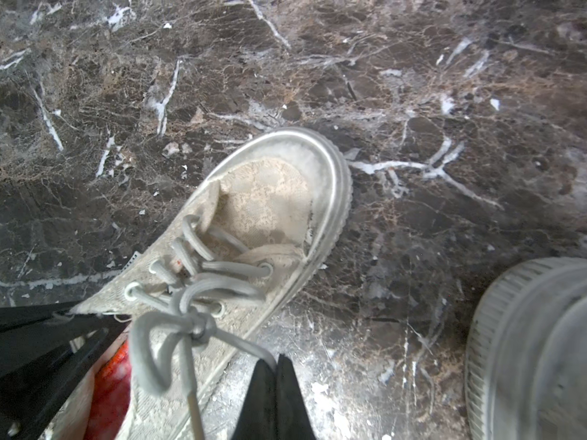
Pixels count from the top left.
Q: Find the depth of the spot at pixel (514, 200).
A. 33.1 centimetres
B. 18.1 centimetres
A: B
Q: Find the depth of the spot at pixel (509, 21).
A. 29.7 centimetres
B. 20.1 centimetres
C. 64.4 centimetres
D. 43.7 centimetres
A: B
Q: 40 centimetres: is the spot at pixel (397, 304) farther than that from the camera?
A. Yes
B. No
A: B
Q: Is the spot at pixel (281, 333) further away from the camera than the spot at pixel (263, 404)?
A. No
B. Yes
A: B
